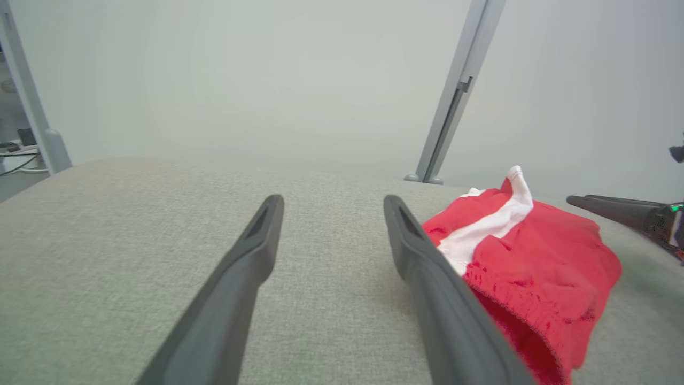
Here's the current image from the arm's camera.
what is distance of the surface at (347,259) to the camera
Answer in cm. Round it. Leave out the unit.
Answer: 24
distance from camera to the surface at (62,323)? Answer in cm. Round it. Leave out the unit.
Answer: 16
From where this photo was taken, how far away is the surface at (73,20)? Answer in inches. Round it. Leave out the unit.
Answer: 21
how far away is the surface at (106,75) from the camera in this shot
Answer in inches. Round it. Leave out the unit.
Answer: 24
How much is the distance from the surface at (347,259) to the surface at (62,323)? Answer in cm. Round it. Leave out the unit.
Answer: 21
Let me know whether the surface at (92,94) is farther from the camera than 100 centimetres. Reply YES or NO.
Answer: NO
